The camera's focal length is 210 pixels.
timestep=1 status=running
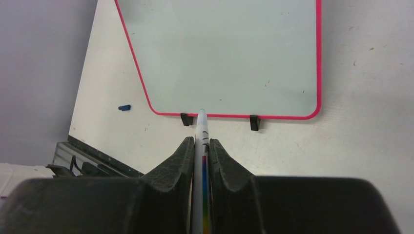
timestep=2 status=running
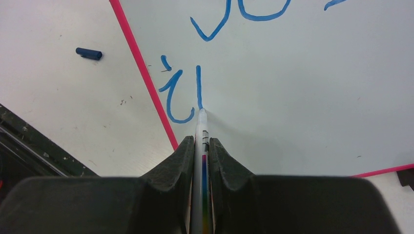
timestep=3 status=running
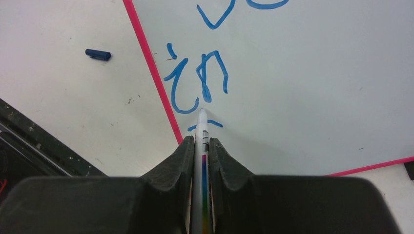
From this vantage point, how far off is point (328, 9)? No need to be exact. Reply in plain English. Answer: From the viewpoint of this photo, point (328, 9) is 151 millimetres away.
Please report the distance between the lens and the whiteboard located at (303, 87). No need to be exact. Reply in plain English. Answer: The estimated depth of the whiteboard located at (303, 87) from the camera is 183 millimetres.
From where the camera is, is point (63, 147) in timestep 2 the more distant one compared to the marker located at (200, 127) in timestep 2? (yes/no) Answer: yes
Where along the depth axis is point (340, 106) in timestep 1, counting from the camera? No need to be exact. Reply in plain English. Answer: The distance between the camera and point (340, 106) in timestep 1 comes out to 325 millimetres.
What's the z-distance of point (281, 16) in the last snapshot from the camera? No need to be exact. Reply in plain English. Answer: Relative to the camera, point (281, 16) in the last snapshot sits at a depth of 151 millimetres.
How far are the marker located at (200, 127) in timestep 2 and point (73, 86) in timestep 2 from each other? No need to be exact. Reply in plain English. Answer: In the real scene, the marker located at (200, 127) in timestep 2 and point (73, 86) in timestep 2 are separated by 279 millimetres, point to point.
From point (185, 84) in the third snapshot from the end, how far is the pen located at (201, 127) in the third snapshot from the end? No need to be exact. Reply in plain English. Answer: A string stretched from point (185, 84) in the third snapshot from the end to the pen located at (201, 127) in the third snapshot from the end would measure 263 millimetres.
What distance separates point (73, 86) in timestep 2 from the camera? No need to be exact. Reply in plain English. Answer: Point (73, 86) in timestep 2 lies at roughly 334 millimetres from the camera.
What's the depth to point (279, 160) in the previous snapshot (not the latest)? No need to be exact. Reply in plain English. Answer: From the lens, point (279, 160) in the previous snapshot (not the latest) is about 218 millimetres away.
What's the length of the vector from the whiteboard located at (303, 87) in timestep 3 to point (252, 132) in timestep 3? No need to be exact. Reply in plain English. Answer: The distance of the whiteboard located at (303, 87) in timestep 3 from point (252, 132) in timestep 3 is about 61 millimetres.
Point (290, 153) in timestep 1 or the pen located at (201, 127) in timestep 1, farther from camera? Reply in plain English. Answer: Given point (290, 153) in timestep 1 and the pen located at (201, 127) in timestep 1, the farther one from the lens is point (290, 153) in timestep 1.
